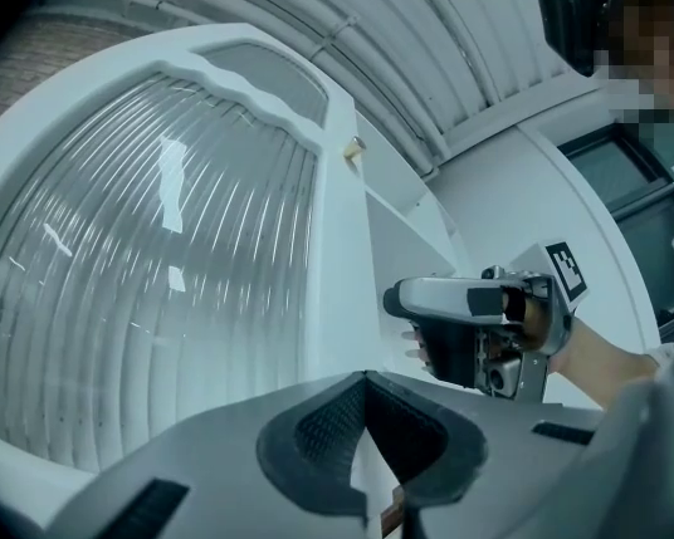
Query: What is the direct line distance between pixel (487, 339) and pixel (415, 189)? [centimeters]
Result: 57.9 cm.
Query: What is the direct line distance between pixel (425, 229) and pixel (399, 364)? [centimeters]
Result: 42.4 cm.
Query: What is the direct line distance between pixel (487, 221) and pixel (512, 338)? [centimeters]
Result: 115.6 cm.
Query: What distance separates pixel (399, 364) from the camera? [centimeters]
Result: 47.1 cm.
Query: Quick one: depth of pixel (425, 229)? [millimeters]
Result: 559 mm.
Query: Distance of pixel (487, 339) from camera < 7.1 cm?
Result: No.
